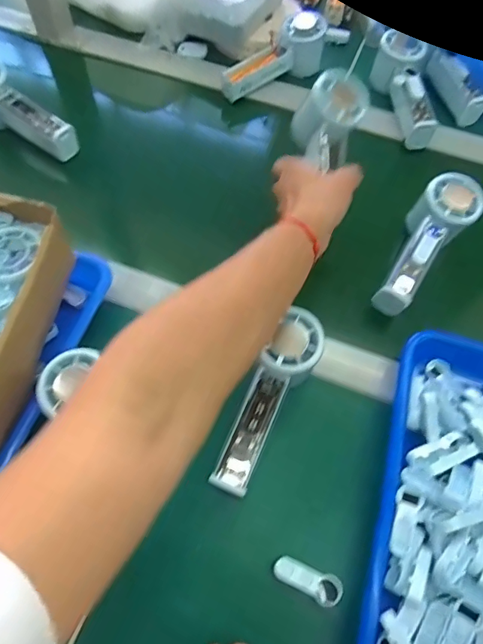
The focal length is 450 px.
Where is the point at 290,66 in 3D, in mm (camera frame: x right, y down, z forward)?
(64, -333, 595)

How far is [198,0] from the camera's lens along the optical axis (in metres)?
0.555

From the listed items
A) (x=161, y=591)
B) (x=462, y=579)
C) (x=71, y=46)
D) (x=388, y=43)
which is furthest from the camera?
(x=71, y=46)

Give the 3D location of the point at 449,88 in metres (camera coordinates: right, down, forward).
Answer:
(0.261, -0.291, 0.571)

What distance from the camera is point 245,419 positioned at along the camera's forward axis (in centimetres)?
36.6

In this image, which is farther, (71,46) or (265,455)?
(71,46)

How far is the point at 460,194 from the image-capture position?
1.477ft

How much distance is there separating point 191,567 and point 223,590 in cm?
3.1

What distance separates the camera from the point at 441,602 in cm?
32.2

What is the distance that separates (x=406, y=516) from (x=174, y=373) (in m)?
0.232

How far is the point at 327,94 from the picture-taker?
0.438 m

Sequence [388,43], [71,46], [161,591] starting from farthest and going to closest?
[71,46], [388,43], [161,591]

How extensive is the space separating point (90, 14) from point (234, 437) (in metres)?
0.630

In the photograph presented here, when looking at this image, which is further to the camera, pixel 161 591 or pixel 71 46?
pixel 71 46

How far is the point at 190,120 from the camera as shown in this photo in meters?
0.738

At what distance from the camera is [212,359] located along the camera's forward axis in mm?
259

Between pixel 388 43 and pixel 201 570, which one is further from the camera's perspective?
pixel 388 43

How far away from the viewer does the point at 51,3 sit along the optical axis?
604 mm

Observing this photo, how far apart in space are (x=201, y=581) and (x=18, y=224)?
1.116ft

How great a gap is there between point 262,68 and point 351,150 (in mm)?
153

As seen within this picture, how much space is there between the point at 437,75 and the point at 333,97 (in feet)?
0.765

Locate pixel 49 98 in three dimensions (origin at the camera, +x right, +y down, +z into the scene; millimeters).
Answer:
(-305, -355, 726)

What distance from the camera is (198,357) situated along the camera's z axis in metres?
0.252
